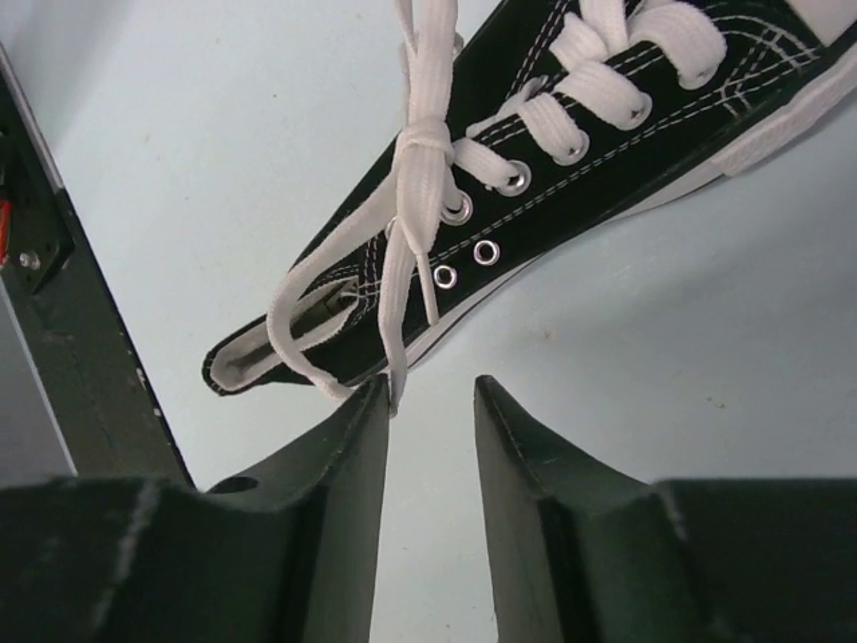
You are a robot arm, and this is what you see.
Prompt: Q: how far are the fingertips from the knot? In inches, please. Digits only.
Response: 2.6

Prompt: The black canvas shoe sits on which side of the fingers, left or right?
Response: right

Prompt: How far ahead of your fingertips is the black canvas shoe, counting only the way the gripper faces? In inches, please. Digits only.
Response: 1.5

